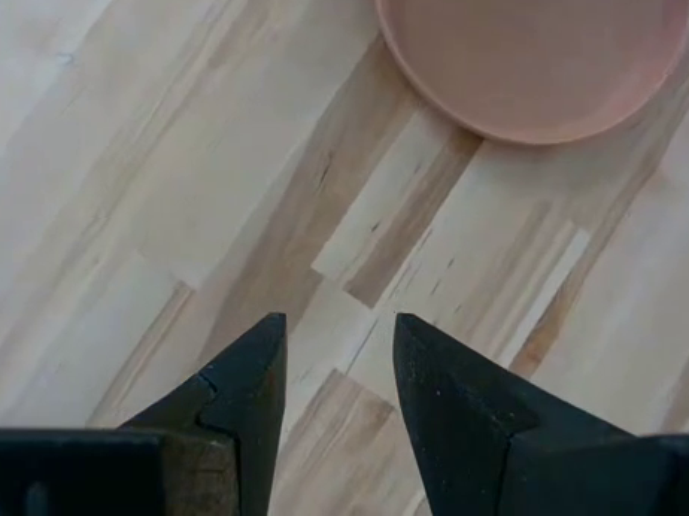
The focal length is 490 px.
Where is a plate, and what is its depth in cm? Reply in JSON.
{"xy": [531, 54], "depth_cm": 29.1}
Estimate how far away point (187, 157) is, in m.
0.28
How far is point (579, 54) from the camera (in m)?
0.29
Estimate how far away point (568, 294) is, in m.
0.29
